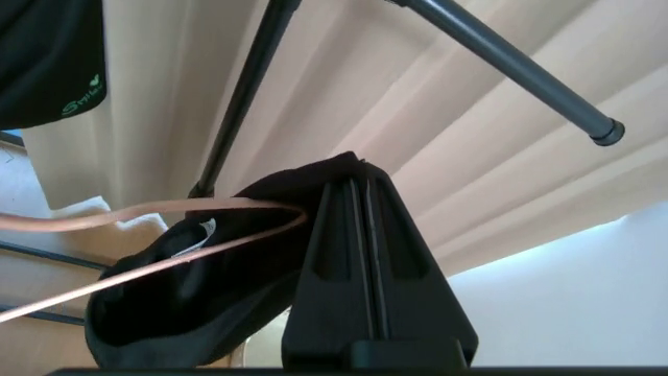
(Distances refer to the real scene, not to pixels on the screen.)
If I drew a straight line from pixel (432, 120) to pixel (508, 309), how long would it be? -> Going straight from pixel (432, 120) to pixel (508, 309) covers 64.8 cm.
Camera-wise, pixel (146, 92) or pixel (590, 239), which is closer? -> Of pixel (146, 92) and pixel (590, 239), the camera is closer to pixel (146, 92).
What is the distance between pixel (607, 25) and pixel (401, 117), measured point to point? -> The Euclidean distance from pixel (607, 25) to pixel (401, 117) measures 33.5 cm.
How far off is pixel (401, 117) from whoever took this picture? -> The camera's distance to pixel (401, 117) comes out to 67.7 cm.
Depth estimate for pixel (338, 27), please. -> From the lens, pixel (338, 27) is about 52.9 cm away.
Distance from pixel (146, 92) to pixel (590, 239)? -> In the real scene, pixel (590, 239) and pixel (146, 92) are separated by 107.9 cm, point to point.
